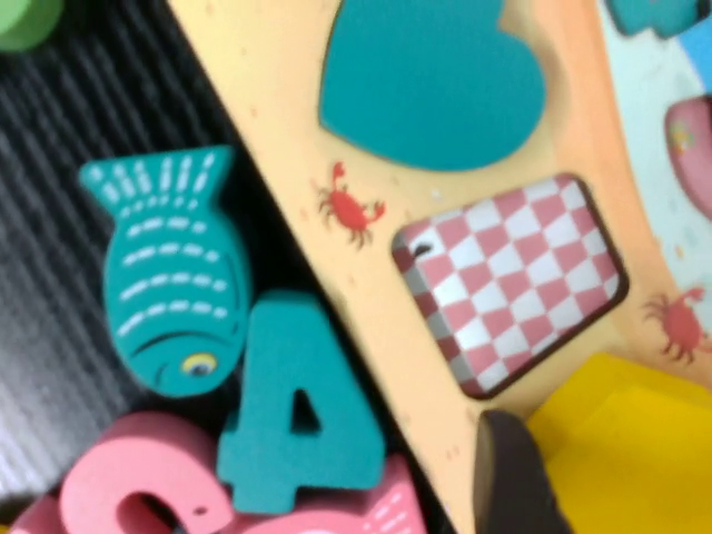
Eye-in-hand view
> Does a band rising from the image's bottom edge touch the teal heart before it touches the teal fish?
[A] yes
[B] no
B
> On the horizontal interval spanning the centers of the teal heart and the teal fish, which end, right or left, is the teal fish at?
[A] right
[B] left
B
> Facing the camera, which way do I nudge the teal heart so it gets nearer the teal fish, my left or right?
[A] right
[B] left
A
